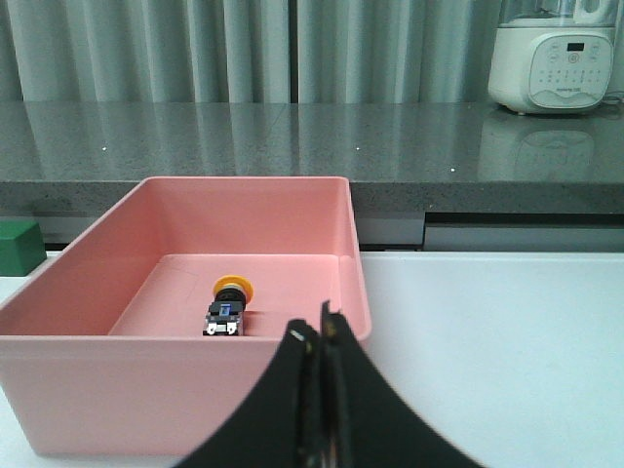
camera to the pink bin at x=118, y=391 longer than camera to pixel x=621, y=78?
Answer:
no
How far is pixel x=448, y=283 from me, looking through this camera? Use a full sentence.
Answer:
Pixel x=448, y=283 has a depth from the camera of 53.5 cm.
Tell me the distance from the viewpoint to pixel x=365, y=318. Use a full sentence.
Answer:
Along the camera's viewing axis, pixel x=365, y=318 is 29.6 cm out.
How distant is pixel x=365, y=318 from the pink bin at x=118, y=391? Use a full sentence.
Answer:
From the pink bin at x=118, y=391 to pixel x=365, y=318 it is 15.8 cm.
Give the 3D distance separating pixel x=448, y=283 and pixel x=590, y=300. Use a full sentence.
Answer:
Pixel x=448, y=283 and pixel x=590, y=300 are 14.1 cm apart.
Tell me which of pixel x=237, y=21 and pixel x=60, y=225 sits nearer to the lens. Use a full sentence.
Answer:
From the camera's viewpoint, the closer of pixel x=237, y=21 and pixel x=60, y=225 is pixel x=60, y=225.
